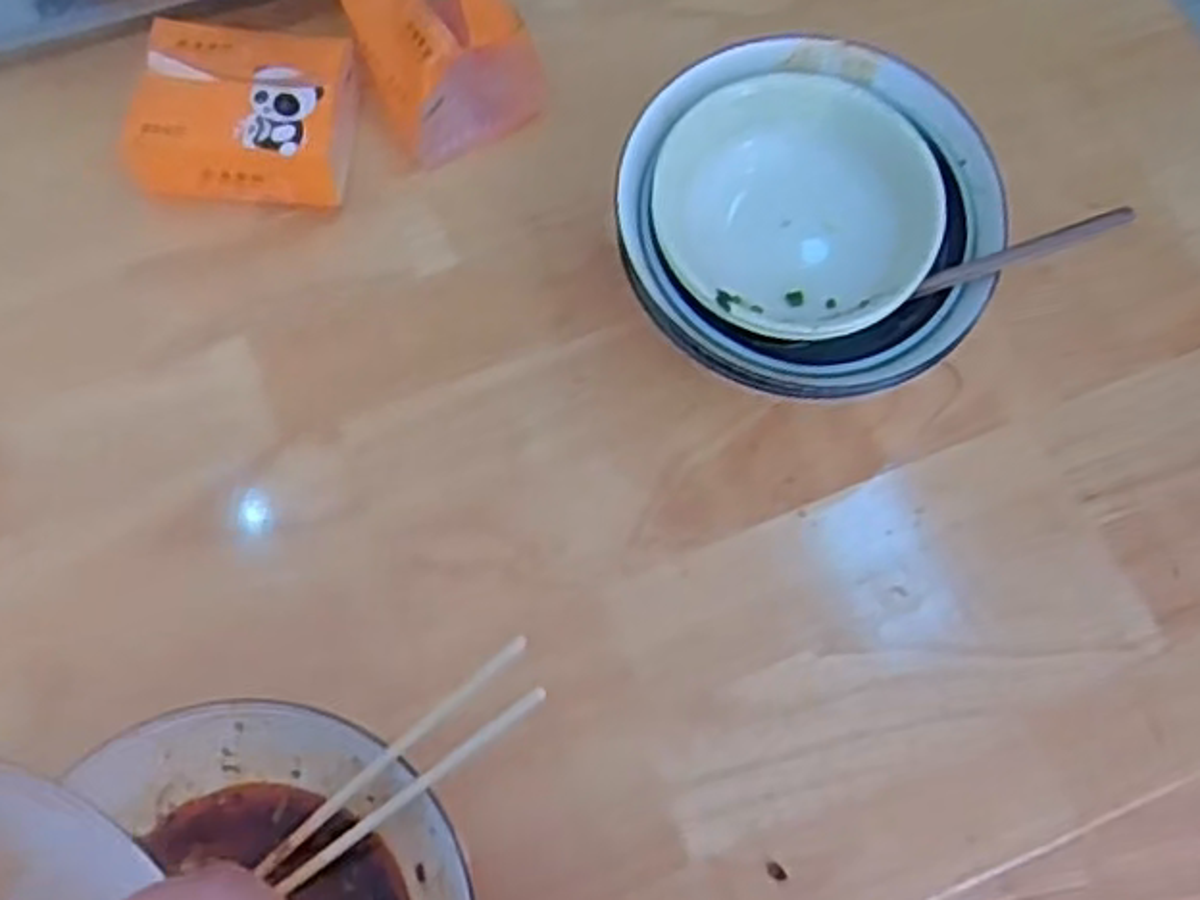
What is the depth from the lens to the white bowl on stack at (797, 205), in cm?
62.3
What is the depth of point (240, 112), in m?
0.664
